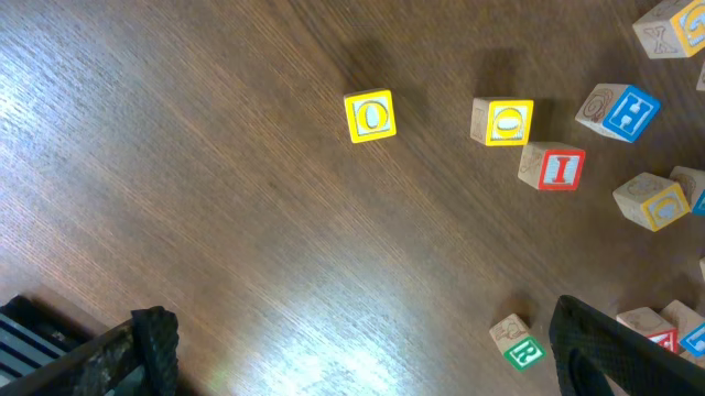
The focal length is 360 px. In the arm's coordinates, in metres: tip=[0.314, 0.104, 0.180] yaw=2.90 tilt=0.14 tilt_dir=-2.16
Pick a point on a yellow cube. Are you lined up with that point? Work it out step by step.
Yellow cube: at (368, 105)
Where the gripper would land: (340, 162)
Offset right in the image ≈ 0.019 m
Offset up in the image ≈ 0.046 m
Image right, in the arm's axes = (cos(yaw), sin(yaw)) = (cos(2.90), sin(2.90)) = (-0.971, 0.239)
Image up, in the arm's axes = (-sin(yaw), cos(yaw)) = (-0.239, -0.971)
Move = offset right * image right + offset up * image up = 0.019 * (-0.971, 0.239) + 0.046 * (-0.239, -0.971) = (-0.029, -0.040) m
New position = tip + move = (0.314, 0.104) + (-0.029, -0.040) = (0.285, 0.064) m
Length of the move = sqrt((-0.029)^2 + (-0.040)^2) = 0.049 m
Lined up (within 0.02 m)? 0.049 >= 0.02, so no
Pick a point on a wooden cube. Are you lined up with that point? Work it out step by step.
Wooden cube: at (650, 198)
Where the gripper would land: (340, 162)
Offset right in the image ≈ 0.233 m
Offset up in the image ≈ -0.020 m
Image right, in the arm's axes = (cos(yaw), sin(yaw)) = (cos(2.90), sin(2.90)) = (-0.971, 0.239)
Image up, in the arm's axes = (-sin(yaw), cos(yaw)) = (-0.239, -0.971)
Move = offset right * image right + offset up * image up = 0.233 * (-0.971, 0.239) + (-0.020) * (-0.239, -0.971) = (-0.221, 0.075) m
New position = tip + move = (0.314, 0.104) + (-0.221, 0.075) = (0.093, 0.179) m
Length of the move = sqrt((-0.221)^2 + 0.075^2) = 0.233 m
Lined up (within 0.02 m)? 0.233 >= 0.02, so no
